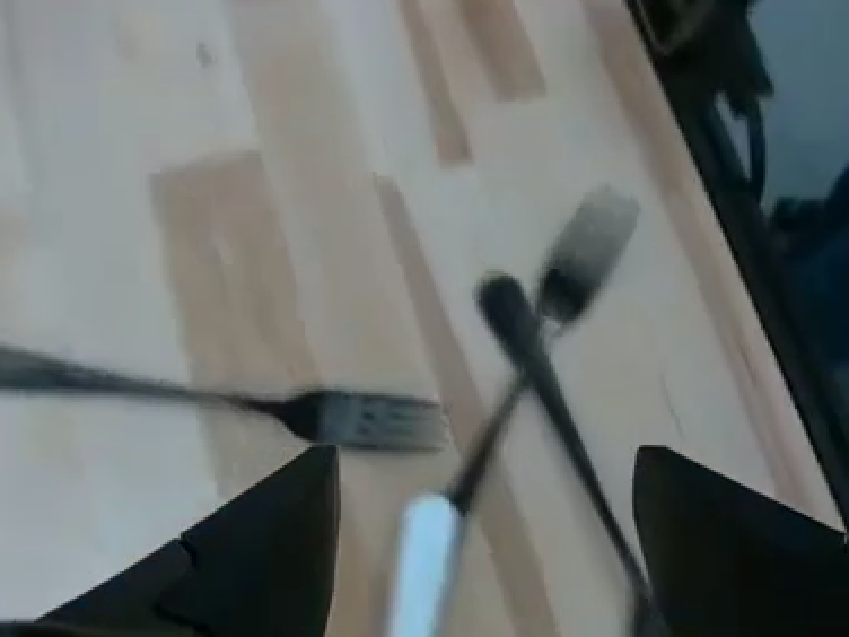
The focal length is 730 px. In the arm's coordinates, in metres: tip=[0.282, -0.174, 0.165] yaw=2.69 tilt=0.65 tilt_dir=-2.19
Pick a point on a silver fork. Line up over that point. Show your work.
Silver fork: pixel (199, 391)
Spot straight below the gripper: (394, 537)
Offset right in the image ≈ -0.075 m
Offset up in the image ≈ 0.053 m
Image right, in the arm's axes = (cos(yaw), sin(yaw)) = (cos(2.69), sin(2.69)) = (-0.900, 0.436)
Image up, in the arm's axes = (-sin(yaw), cos(yaw)) = (-0.436, -0.900)
Move = offset right × image right + offset up × image up = -0.075 × (-0.900, 0.436) + 0.053 × (-0.436, -0.900) = (0.044, -0.080) m
Target = tip + move = (0.282, -0.174) + (0.044, -0.080) = (0.326, -0.254) m
Length of the move = √(0.044² + (-0.080)²) = 0.091 m
Lined up before the move (within 0.02 m)? 0.091 ≥ 0.02, so no
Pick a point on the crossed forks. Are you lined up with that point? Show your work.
Crossed forks: pixel (540, 369)
Spot straight below the gripper: (394, 537)
Offset right in the image ≈ 0.058 m
Offset up in the image ≈ 0.065 m
Image right, in the arm's axes = (cos(yaw), sin(yaw)) = (cos(2.69), sin(2.69)) = (-0.900, 0.436)
Image up, in the arm's axes = (-sin(yaw), cos(yaw)) = (-0.436, -0.900)
Move = offset right × image right + offset up × image up = 0.058 × (-0.900, 0.436) + 0.065 × (-0.436, -0.900) = (-0.081, -0.033) m
Target = tip + move = (0.282, -0.174) + (-0.081, -0.033) = (0.201, -0.207) m
Length of the move = √((-0.081)² + (-0.033)²) = 0.087 m
Lined up (within 0.02 m)? 0.087 ≥ 0.02, so no
